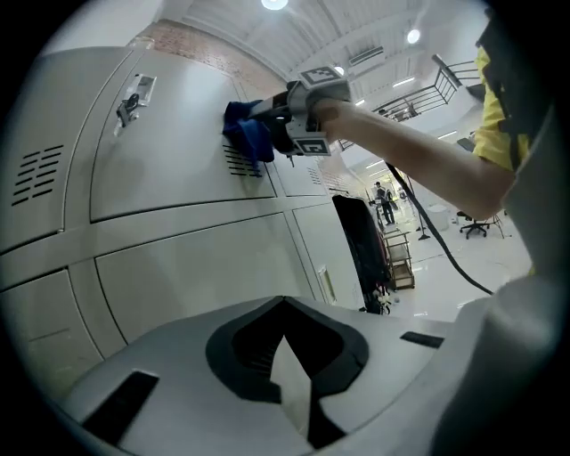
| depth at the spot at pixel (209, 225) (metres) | 0.146 |
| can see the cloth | Yes. |
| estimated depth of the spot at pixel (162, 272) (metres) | 0.097 |
